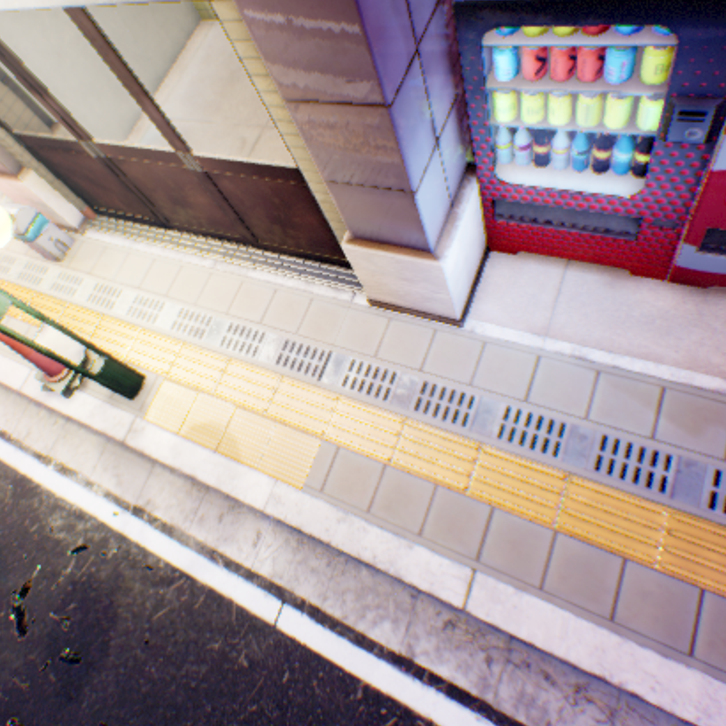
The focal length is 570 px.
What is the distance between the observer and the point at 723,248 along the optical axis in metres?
3.37

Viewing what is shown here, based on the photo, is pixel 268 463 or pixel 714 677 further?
pixel 268 463

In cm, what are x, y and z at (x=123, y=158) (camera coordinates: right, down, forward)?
(-187, -159, 404)

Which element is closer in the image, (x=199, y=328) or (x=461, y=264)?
(x=461, y=264)

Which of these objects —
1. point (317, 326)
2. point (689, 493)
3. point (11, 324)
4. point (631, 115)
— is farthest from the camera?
point (11, 324)

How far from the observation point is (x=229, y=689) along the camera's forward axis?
12.5ft

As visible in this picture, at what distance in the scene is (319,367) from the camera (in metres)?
4.25

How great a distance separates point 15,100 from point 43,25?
91 cm

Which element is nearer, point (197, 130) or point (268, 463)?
point (268, 463)

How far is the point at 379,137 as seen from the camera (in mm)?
2493

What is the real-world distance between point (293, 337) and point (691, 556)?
2.74 metres

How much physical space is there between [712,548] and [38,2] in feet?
14.1

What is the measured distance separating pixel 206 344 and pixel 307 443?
1266 millimetres

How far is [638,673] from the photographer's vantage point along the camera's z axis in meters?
3.22

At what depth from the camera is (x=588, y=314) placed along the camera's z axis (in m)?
3.92

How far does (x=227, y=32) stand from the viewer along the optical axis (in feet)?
7.62

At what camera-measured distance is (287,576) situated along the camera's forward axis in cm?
398

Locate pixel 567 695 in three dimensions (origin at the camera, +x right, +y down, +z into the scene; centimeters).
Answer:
(105, 174, 342)

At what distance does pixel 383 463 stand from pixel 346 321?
1102mm

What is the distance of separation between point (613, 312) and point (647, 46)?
179 cm

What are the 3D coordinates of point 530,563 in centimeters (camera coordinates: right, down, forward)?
(90, 110, 349)

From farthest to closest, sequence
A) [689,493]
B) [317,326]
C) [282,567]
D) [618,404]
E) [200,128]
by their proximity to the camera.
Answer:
[200,128]
[317,326]
[282,567]
[618,404]
[689,493]

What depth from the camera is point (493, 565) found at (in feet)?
11.6
